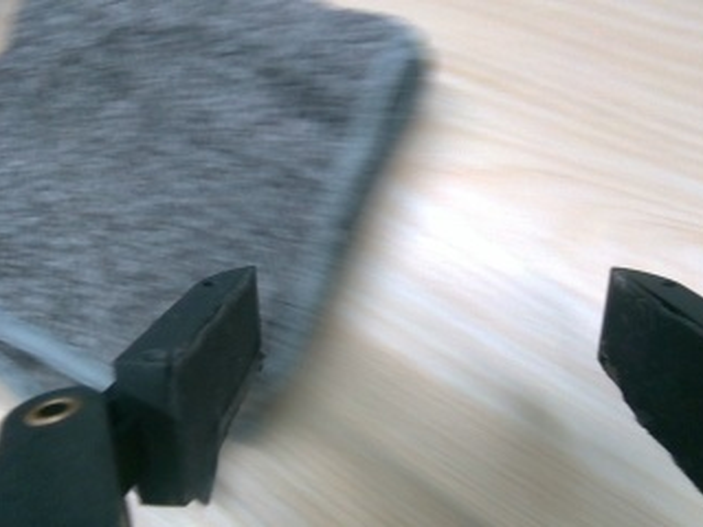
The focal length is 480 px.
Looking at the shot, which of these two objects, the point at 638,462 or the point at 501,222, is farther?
the point at 501,222

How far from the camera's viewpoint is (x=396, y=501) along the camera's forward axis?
10.9 centimetres

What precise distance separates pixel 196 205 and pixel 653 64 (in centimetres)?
16.9

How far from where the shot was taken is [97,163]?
0.17 m

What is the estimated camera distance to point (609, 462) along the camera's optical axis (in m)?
0.11

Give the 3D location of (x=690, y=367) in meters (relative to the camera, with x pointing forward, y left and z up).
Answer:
(0.067, -0.050, -0.016)

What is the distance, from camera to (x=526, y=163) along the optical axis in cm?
15.1

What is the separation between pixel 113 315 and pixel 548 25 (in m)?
0.19

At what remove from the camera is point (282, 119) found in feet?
0.54

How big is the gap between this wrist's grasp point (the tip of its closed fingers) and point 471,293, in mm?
26

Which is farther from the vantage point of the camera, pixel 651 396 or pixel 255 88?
pixel 255 88

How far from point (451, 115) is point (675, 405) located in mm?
122

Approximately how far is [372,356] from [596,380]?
5.8cm

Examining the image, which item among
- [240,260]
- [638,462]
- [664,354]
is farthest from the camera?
[240,260]

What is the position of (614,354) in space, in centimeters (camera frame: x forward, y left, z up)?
(8.7, -5.0, -1.7)

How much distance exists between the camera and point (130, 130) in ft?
0.56

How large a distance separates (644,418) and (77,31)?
0.23 metres

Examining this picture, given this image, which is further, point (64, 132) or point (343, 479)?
point (64, 132)

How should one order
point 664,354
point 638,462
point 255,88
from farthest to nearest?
point 255,88
point 638,462
point 664,354

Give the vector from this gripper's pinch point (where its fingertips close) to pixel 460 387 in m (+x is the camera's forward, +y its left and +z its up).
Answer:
(0.009, -0.010, -0.025)

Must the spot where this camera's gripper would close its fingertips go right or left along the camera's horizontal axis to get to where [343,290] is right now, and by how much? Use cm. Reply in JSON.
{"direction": "left", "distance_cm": 2.0}

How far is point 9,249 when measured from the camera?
15.4 cm

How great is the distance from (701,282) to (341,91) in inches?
4.89

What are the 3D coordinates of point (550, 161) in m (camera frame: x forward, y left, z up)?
(0.151, -0.065, 0.033)

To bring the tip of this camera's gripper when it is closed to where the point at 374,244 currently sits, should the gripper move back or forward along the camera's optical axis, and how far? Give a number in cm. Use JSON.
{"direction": "forward", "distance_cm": 3.2}

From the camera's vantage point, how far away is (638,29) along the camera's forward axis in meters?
0.18

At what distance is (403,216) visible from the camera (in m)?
0.15
